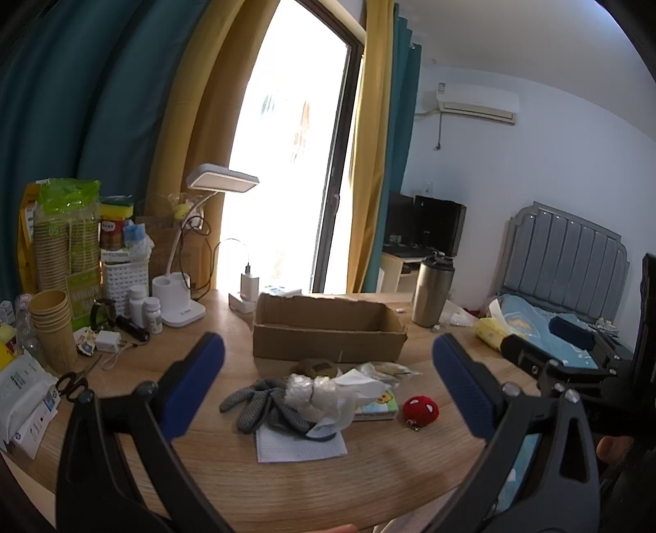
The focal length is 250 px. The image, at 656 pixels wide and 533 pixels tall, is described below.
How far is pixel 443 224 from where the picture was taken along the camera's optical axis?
1.874 metres

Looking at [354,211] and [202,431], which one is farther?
[354,211]

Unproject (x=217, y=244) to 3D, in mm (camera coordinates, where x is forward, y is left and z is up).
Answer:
(662, 305, 57)

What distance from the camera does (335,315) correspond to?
502mm

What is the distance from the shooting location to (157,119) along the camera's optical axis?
0.487 m

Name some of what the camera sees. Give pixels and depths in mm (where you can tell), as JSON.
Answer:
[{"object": "desk lamp", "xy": [222, 181], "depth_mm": 341}, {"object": "grey knitted glove", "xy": [256, 404], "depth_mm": 262}, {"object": "round wooden table", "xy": [230, 484]}]

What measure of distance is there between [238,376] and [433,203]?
2.013 m

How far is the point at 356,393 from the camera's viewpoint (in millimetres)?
249

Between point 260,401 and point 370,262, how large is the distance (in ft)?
3.820

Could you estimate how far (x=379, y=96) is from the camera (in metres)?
1.029

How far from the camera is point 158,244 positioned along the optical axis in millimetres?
442

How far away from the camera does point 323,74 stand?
4.681 ft

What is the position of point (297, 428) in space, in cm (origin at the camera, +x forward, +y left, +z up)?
(23.6, 3.2, -18.1)

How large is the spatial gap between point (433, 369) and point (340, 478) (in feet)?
0.925

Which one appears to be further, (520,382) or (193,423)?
(520,382)

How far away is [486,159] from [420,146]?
0.656m

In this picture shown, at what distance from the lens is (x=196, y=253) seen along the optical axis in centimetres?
53.7

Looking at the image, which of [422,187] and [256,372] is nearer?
[256,372]
